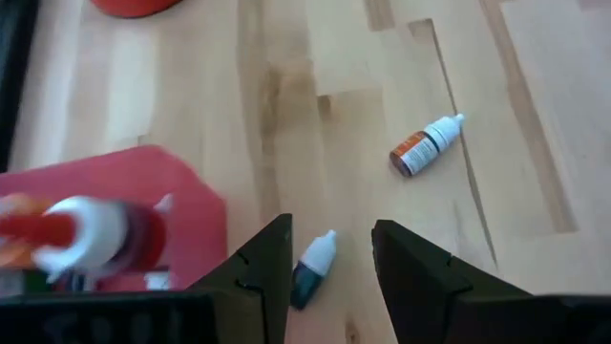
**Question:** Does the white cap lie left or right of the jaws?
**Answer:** Right

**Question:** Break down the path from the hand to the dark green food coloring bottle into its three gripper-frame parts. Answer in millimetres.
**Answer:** 8 millimeters to the left, 57 millimeters down and 52 millimeters forward

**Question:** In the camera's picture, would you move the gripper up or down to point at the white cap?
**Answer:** Up

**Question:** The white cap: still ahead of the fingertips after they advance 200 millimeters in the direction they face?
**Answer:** No

